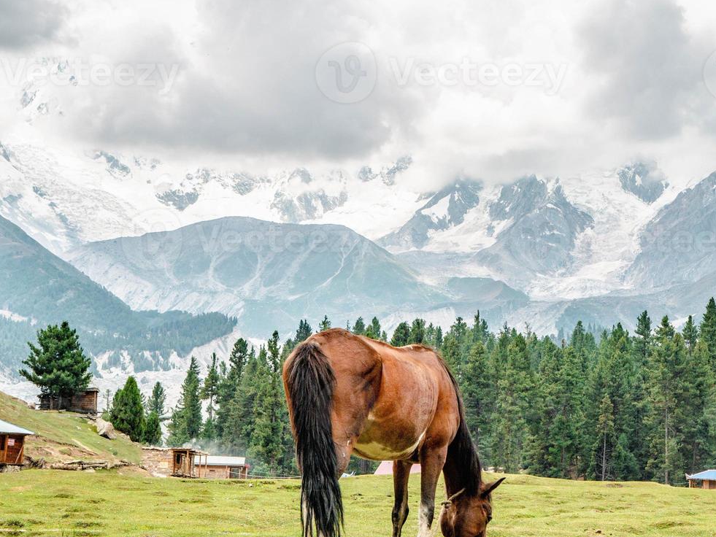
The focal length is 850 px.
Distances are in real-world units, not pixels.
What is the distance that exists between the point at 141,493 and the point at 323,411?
95.7ft

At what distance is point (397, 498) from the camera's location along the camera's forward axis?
16.1 metres

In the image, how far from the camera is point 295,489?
51.3 metres

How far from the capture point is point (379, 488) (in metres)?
53.2

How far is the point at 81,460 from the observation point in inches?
2404

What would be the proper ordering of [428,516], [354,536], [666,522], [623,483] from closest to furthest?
[428,516], [354,536], [666,522], [623,483]

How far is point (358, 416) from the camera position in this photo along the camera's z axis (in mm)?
13937

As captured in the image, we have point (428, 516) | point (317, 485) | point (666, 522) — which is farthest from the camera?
point (666, 522)

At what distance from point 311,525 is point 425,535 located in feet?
9.77

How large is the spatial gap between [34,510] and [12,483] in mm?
11332

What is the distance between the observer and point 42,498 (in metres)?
34.5

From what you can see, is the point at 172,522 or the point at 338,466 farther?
the point at 172,522

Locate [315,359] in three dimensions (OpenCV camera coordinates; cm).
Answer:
(-66, 144, 1356)

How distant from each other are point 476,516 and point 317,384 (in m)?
4.99

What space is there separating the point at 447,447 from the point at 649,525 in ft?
66.9

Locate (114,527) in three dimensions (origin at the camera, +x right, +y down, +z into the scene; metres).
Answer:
(-7.49, 7.97, 26.69)

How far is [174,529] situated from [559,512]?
19860mm

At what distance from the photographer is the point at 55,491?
3690cm

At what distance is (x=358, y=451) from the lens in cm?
1495

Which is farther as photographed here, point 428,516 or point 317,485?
point 428,516

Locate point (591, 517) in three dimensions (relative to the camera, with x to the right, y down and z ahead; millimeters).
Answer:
(10049, 10724, 36309)

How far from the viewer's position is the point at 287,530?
92.7ft

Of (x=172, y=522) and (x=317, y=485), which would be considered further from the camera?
(x=172, y=522)
